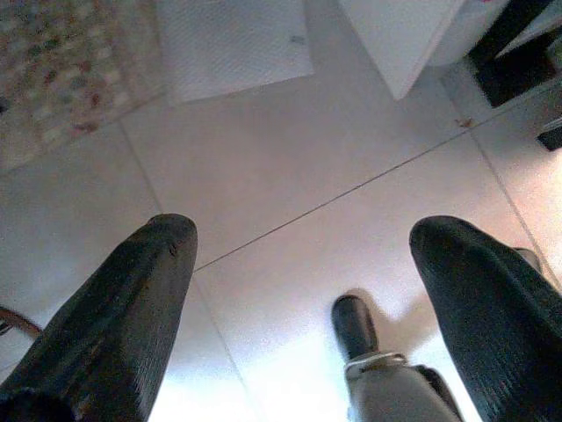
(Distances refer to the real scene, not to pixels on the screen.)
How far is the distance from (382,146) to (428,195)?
0.117 meters

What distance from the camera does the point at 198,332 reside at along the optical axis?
2.133 feet

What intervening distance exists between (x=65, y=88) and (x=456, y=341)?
82.4 centimetres

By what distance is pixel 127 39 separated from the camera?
69.2 centimetres

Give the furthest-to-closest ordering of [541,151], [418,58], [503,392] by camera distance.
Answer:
[541,151] > [418,58] > [503,392]

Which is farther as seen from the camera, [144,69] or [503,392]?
[144,69]

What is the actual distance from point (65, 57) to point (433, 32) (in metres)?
0.681

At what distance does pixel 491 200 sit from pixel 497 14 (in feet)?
0.954

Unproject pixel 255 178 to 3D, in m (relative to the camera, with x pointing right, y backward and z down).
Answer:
(-0.054, -0.653, -0.057)

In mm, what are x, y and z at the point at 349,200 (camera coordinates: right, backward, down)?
(114, -635, -17)

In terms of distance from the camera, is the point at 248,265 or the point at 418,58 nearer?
the point at 418,58

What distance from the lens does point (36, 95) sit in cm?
70.6

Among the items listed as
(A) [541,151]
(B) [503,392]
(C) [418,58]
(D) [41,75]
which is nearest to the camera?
(B) [503,392]

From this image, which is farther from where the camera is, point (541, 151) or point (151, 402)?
point (541, 151)

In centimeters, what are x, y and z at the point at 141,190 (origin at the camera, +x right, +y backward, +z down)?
(-27.0, -67.4, -3.8)

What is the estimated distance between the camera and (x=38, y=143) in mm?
701

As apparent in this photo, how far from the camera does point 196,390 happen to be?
0.648 m

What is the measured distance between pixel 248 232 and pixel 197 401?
0.321 meters

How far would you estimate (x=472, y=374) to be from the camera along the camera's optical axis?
0.076 meters

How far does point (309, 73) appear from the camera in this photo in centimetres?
65.1

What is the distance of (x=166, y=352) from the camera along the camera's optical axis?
8.1cm

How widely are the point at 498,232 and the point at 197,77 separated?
23.81 inches

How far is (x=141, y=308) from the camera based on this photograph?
6.5 centimetres
